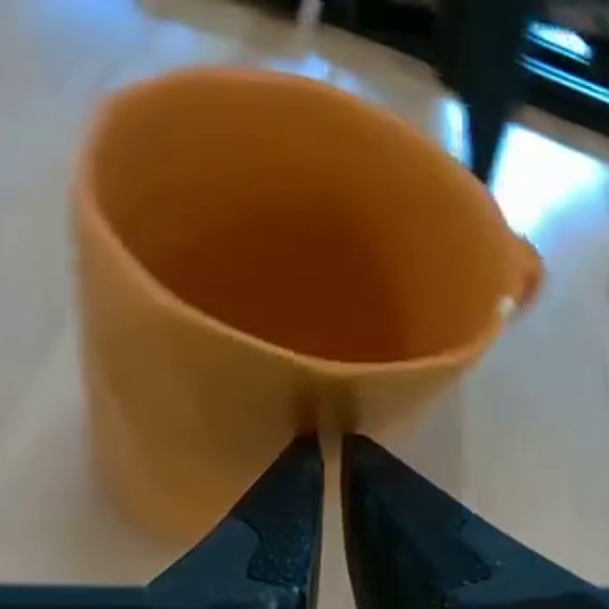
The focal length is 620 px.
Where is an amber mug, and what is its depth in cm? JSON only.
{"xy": [308, 270], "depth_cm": 16.1}
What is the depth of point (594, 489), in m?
0.224
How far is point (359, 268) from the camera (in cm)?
15.5
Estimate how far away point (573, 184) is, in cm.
37.3
